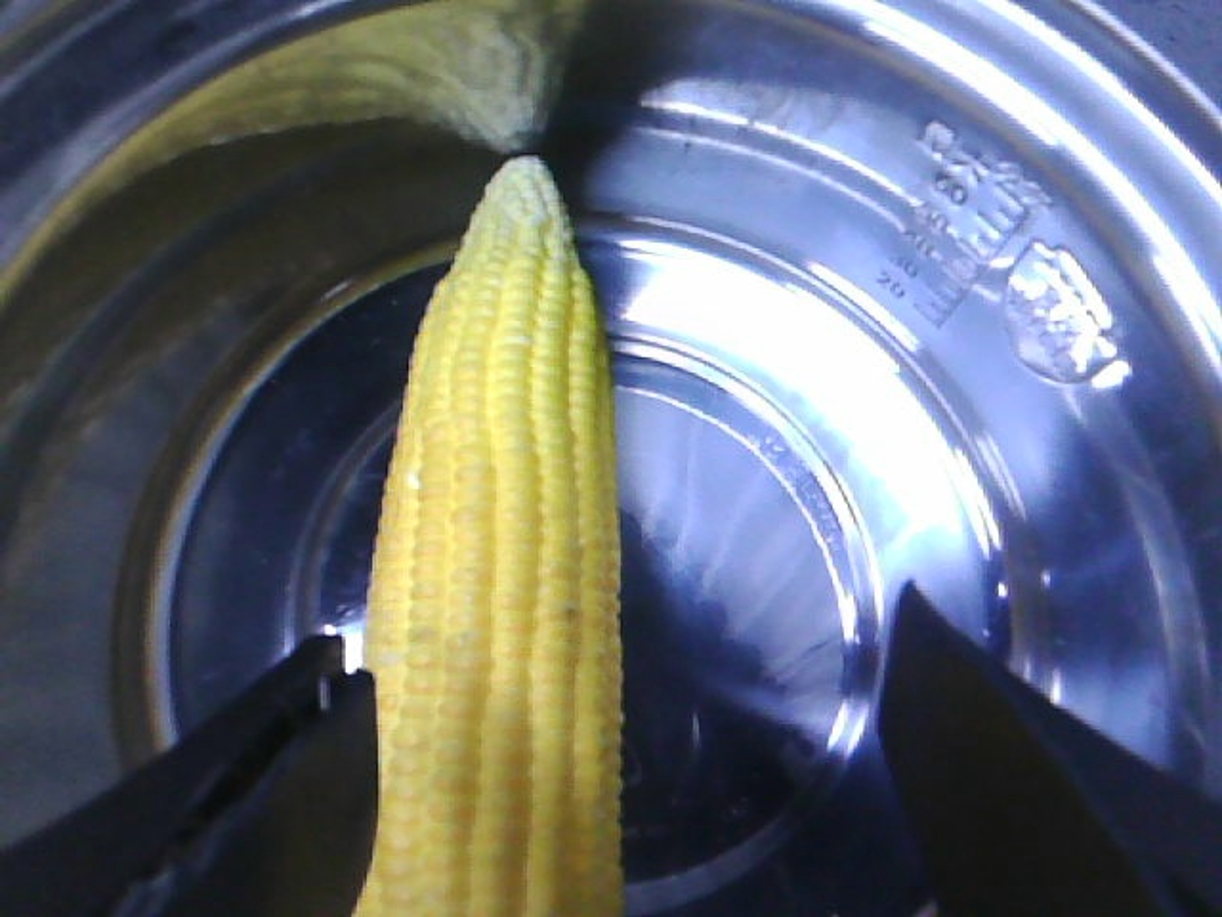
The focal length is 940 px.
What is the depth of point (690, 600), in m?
0.220
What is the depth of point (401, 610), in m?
0.164
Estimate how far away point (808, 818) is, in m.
0.205
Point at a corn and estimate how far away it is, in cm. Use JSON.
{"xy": [493, 606], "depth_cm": 16.0}
